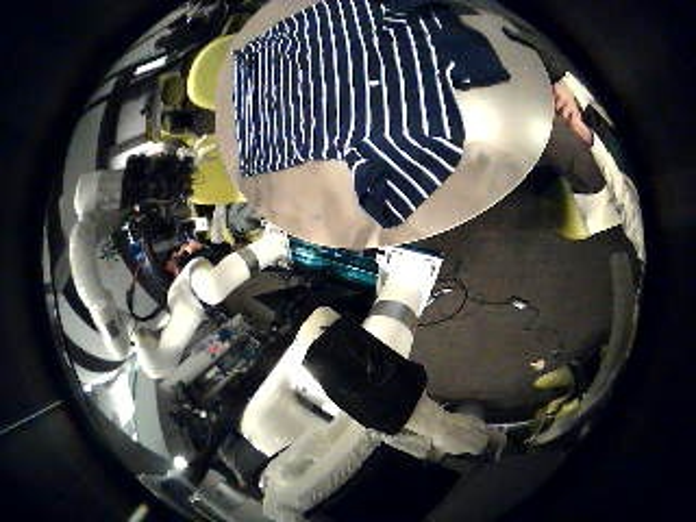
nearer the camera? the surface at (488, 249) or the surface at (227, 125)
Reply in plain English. the surface at (227, 125)
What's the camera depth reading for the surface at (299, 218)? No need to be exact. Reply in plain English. 40 centimeters or so.
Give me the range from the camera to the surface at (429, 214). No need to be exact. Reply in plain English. Depth: 25 centimeters.
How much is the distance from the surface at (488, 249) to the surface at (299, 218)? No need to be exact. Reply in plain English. About 106 centimeters.
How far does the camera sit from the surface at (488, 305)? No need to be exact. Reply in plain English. Close to 90 centimeters.
